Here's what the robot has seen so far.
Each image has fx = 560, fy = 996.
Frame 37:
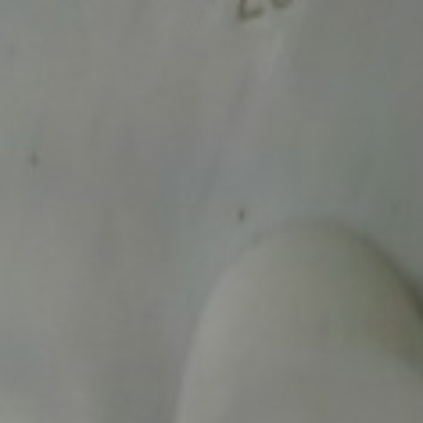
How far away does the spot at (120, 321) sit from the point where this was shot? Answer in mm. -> 94
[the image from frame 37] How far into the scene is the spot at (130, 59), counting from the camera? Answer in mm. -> 86
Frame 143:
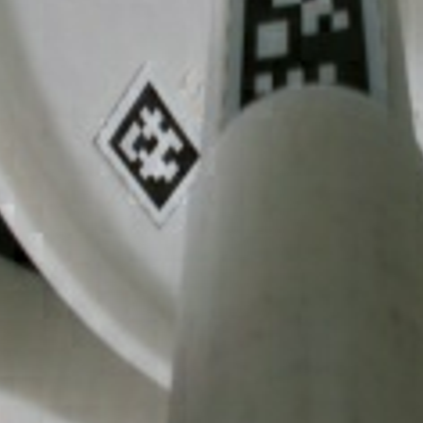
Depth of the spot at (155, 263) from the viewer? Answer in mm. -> 192
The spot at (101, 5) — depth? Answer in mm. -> 159
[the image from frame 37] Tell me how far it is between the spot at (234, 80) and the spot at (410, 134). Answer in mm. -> 27
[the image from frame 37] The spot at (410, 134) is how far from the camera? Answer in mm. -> 84
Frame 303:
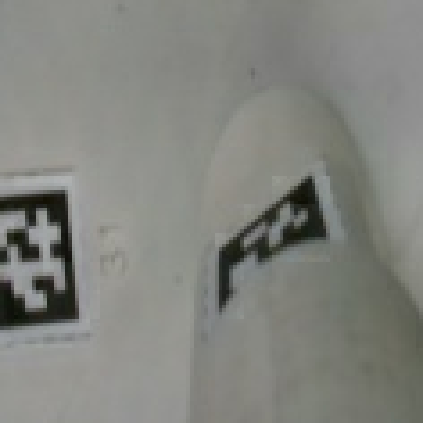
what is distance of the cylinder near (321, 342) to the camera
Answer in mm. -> 67
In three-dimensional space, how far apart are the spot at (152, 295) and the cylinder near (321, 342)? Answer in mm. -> 84
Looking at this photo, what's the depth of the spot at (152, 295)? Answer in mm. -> 146
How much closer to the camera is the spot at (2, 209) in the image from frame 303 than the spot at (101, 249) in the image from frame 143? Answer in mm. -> 46
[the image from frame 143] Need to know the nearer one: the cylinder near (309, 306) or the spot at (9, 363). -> cylinder near (309, 306)
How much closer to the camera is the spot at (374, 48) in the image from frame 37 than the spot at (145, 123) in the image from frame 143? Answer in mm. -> 89
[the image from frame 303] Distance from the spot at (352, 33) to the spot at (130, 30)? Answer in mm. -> 52
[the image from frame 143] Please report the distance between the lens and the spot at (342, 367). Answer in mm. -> 69
